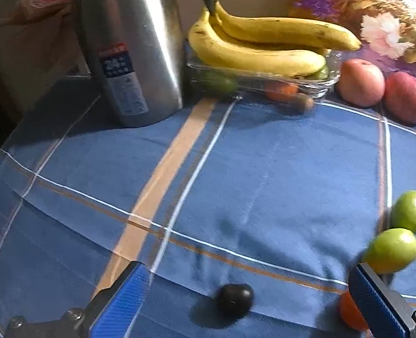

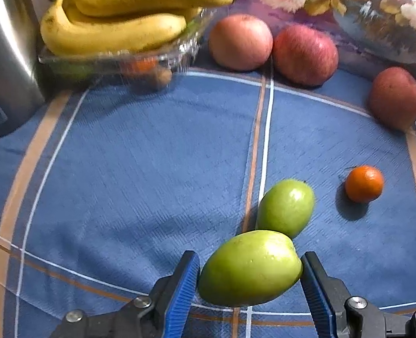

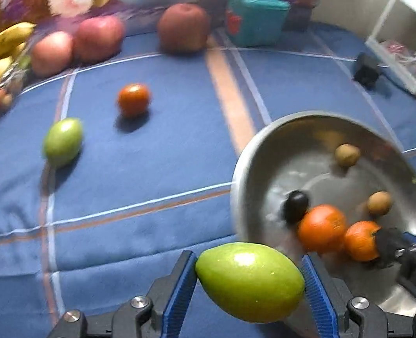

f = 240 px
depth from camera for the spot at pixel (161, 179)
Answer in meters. Approx. 0.210 metres.
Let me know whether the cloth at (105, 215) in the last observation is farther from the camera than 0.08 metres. Yes.
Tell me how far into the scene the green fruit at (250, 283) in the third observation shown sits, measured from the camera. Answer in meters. Approx. 0.087 metres.
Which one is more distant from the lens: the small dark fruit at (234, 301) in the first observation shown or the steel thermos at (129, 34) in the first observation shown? The steel thermos.
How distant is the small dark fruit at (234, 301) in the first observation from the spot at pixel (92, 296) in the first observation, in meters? Approx. 0.130 metres.
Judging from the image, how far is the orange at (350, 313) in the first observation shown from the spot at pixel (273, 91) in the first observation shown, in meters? Approx. 0.244 metres.
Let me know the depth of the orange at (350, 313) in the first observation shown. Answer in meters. Approx. 0.122 metres.
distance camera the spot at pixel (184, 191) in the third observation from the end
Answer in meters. Approx. 0.230 metres.
